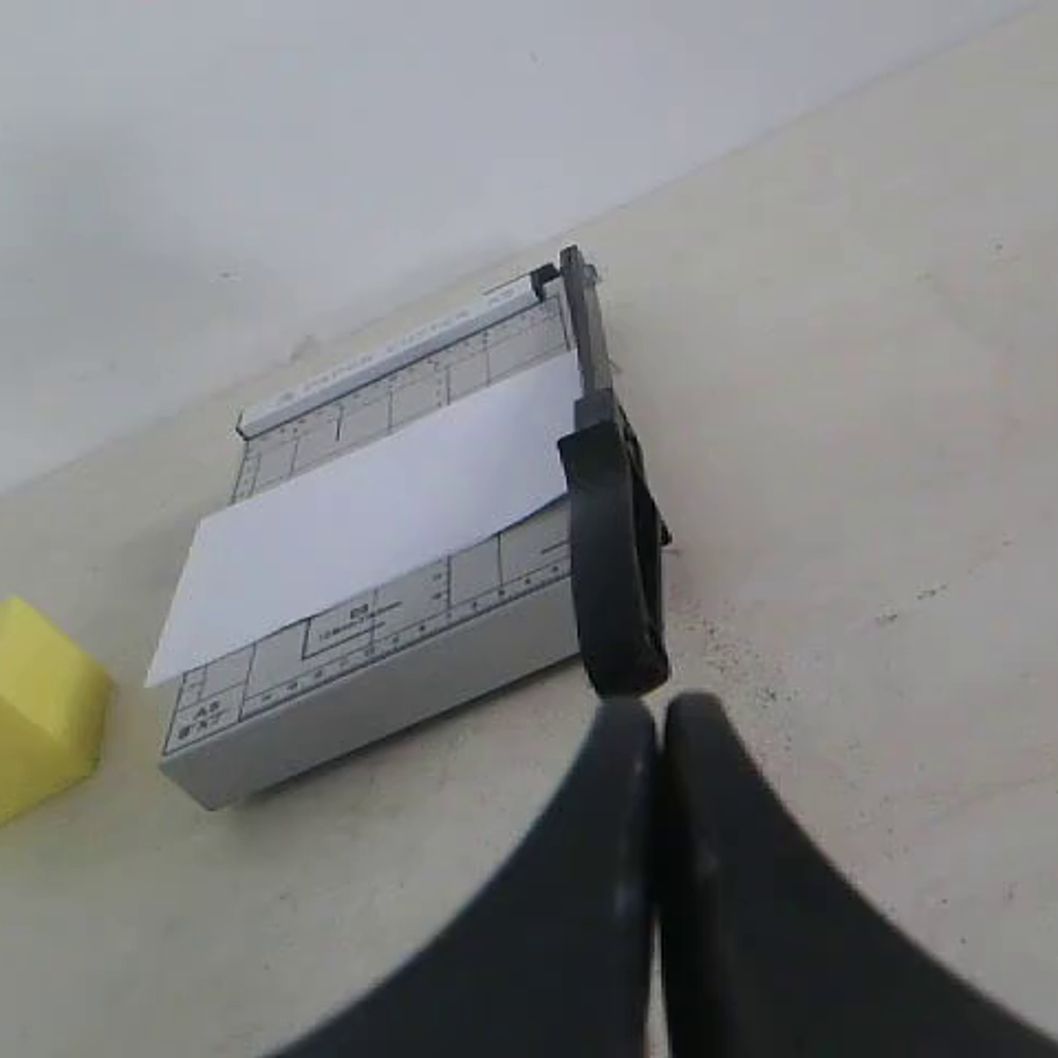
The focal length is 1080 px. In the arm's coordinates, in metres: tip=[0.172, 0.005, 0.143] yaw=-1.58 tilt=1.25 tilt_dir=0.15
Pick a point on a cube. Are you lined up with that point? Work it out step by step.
Cube: pixel (34, 693)
Spot straight below the gripper: below the picture
Gap right in the picture ~ -0.331 m
Gap up in the picture ~ 0.208 m
Picture right, in the arm's axes = (cos(yaw), sin(yaw)) = (cos(-1.58), sin(-1.58)) = (-0.009, -1.000)
Picture up, in the arm's axes = (-sin(yaw), cos(yaw)) = (1.000, -0.009)
Move = gap right * picture right + gap up * picture up = -0.331 * (-0.009, -1.000) + 0.208 * (1.000, -0.009) = (0.211, 0.329) m
Goal = tip + move = (0.172, 0.005) + (0.211, 0.329) = (0.383, 0.334) m
Length of the move = sqrt(0.211**2 + 0.329**2) = 0.391 m
Lined up (within 0.02 m)? 0.391 >= 0.02, so no
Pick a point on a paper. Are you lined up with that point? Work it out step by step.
Paper: pixel (463, 472)
Spot straight below the gripper: below the picture
Gap right in the picture ~ -0.142 m
Gap up in the picture ~ 0.259 m
Picture right, in the arm's axes = (cos(yaw), sin(yaw)) = (cos(-1.58), sin(-1.58)) = (-0.009, -1.000)
Picture up, in the arm's axes = (-sin(yaw), cos(yaw)) = (1.000, -0.009)
Move = gap right * picture right + gap up * picture up = -0.142 * (-0.009, -1.000) + 0.259 * (1.000, -0.009) = (0.260, 0.140) m
Goal = tip + move = (0.172, 0.005) + (0.260, 0.140) = (0.432, 0.145) m
Length of the move = sqrt(0.260**2 + 0.140**2) = 0.295 m
Lined up (within 0.02 m)? 0.295 >= 0.02, so no
